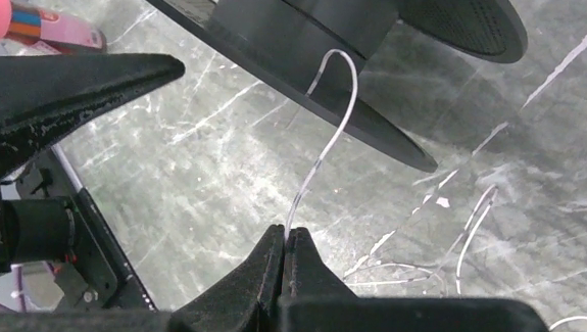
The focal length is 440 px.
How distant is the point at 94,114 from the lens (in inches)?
5.08

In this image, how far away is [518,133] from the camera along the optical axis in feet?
0.87

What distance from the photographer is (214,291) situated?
0.295 ft

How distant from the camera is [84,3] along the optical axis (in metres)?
0.49

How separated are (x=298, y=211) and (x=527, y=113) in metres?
0.17

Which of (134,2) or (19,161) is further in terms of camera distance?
(134,2)

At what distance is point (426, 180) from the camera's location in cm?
29.2

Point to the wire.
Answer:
(339, 132)

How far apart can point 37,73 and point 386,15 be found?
14.7cm

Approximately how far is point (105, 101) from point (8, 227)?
1.170 feet

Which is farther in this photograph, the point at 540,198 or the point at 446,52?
the point at 446,52

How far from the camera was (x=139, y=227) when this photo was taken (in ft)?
1.40

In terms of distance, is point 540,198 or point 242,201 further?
point 242,201

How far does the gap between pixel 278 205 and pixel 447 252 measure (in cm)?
13.3

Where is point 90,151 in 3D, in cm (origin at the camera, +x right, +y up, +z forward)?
(-21.4, 1.5, 47.2)

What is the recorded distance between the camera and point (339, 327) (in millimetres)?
32

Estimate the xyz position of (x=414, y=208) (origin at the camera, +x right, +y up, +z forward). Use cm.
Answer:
(8.2, -2.9, 29.4)

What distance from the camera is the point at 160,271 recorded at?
40.8cm
